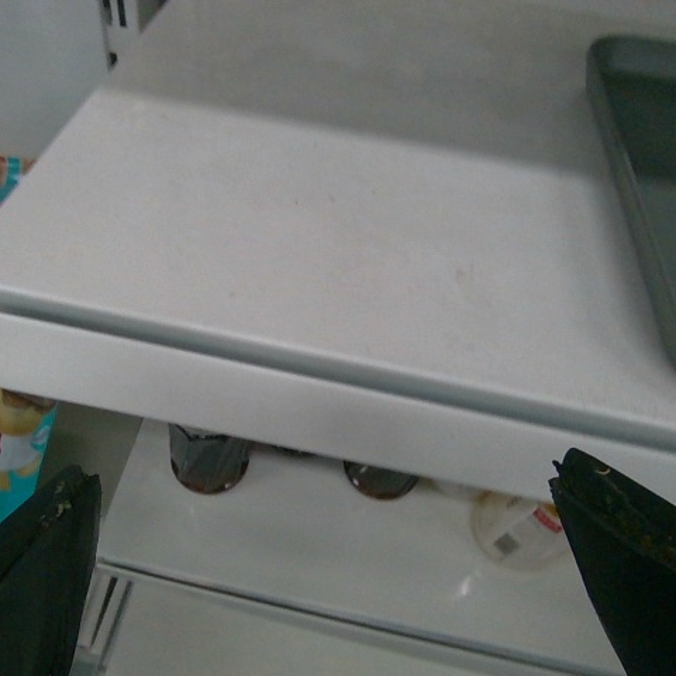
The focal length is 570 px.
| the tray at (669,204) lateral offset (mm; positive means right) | 174 |
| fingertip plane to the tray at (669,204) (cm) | 18 |
